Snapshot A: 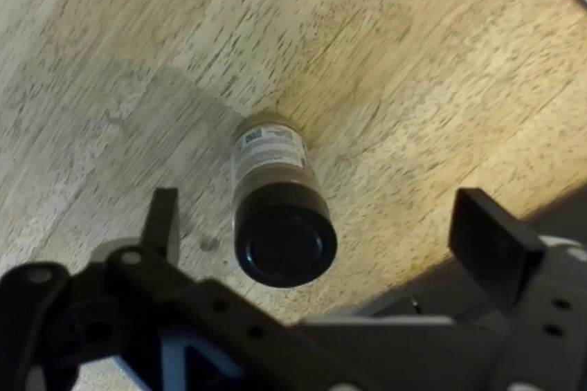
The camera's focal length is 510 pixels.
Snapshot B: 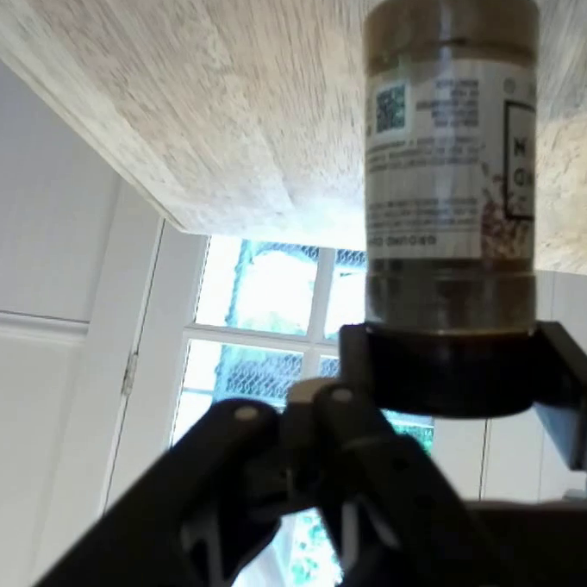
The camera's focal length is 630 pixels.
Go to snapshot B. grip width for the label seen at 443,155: 41 mm.
